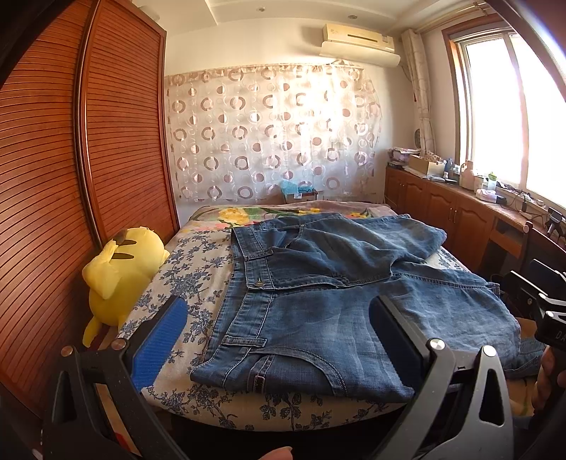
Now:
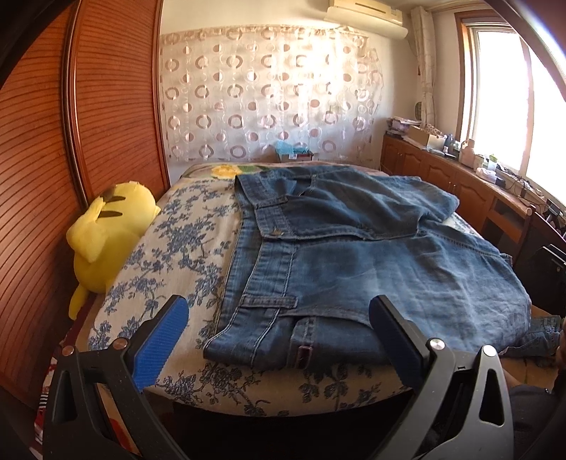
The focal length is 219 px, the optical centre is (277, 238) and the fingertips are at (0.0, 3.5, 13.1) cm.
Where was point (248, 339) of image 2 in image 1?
[222, 369]
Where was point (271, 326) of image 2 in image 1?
[242, 360]
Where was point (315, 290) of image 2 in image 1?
[283, 333]
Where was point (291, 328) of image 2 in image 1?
[255, 363]
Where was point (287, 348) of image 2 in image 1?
[247, 376]
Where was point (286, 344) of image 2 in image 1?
[247, 373]
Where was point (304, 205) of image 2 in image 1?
[287, 257]
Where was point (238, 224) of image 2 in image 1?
[230, 275]
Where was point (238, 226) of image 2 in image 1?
[230, 277]
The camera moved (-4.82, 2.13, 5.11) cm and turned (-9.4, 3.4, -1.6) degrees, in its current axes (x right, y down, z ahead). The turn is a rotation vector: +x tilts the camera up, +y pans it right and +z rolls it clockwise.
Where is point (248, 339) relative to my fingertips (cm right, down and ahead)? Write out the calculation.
In image 1: (222, 369)
Lens distortion: too large to triangulate
Depth by eye: about 15.5 cm
Right of the camera: about -2.2 cm
Down from the camera: about 7.8 cm
Offset = (right, down, depth) - fingertips = (-2.2, 7.8, 15.5) - (0.0, 3.5, 13.1) = (-2.2, 4.3, 2.4) cm
Between the fingers? no
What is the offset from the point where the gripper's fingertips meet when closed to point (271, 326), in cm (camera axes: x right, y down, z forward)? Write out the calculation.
In image 1: (242, 360)
Lens distortion: too large to triangulate
Depth by eye: about 17.0 cm
Right of the camera: about -0.5 cm
Down from the camera: about 7.3 cm
Offset = (right, down, depth) - fingertips = (-0.5, 7.3, 17.0) - (0.0, 3.5, 13.1) = (-0.5, 3.8, 3.9) cm
Between the fingers? no
